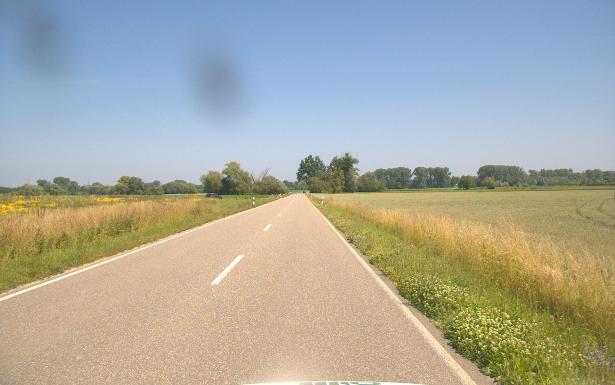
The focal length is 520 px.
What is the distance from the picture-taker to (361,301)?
24.0ft

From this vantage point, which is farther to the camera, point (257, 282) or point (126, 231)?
point (126, 231)

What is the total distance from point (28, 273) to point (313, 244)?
25.7 feet

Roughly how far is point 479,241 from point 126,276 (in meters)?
6.73

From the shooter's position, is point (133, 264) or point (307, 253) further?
point (307, 253)

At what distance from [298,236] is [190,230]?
5.38 meters

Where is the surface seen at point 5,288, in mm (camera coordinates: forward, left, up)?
(8129, 4824, -1489)

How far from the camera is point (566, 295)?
664cm

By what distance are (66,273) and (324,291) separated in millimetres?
5268

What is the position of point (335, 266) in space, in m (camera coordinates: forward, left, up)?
(10.77, -0.47, -1.52)

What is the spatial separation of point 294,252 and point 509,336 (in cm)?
853

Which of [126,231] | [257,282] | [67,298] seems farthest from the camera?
[126,231]

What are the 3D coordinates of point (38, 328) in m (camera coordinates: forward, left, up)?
(5.86, 3.11, -1.50)

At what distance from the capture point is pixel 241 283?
875 centimetres

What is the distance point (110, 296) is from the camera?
7.67 meters

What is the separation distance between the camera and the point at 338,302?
7.24 meters

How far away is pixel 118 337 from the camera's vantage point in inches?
215

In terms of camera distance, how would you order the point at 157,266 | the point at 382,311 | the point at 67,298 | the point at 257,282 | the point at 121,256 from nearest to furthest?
the point at 382,311
the point at 67,298
the point at 257,282
the point at 157,266
the point at 121,256

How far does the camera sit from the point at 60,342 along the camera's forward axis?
17.3 ft

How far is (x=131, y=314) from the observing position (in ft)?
21.2

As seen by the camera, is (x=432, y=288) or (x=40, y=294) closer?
(x=432, y=288)

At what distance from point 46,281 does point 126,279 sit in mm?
1388

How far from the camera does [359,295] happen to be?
7.70 metres
